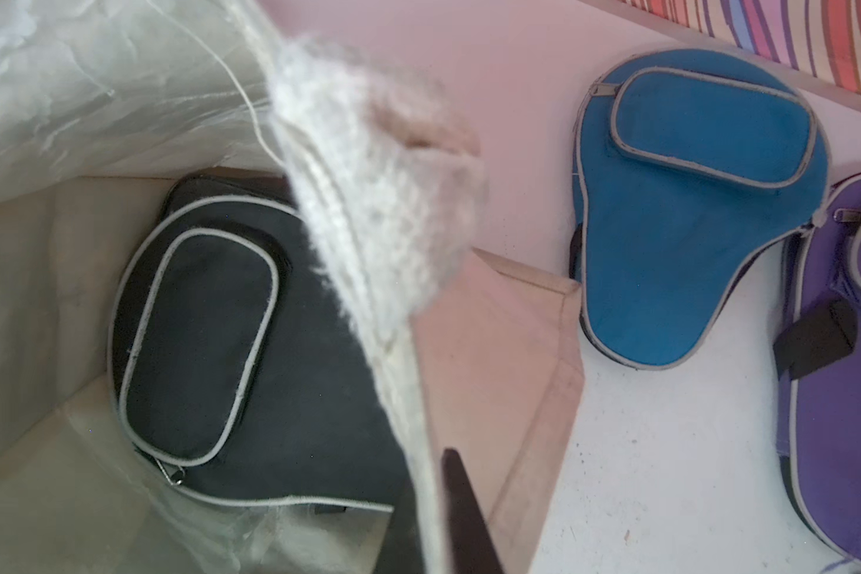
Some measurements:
[request] Need to know how long the blue cover at (695, 211) is before moving on. Measure in mm. Just the number.
[reply] 260
[request] What's the distance from my viewpoint to the blue cover at (695, 211) in mm? Just the number.
[reply] 328
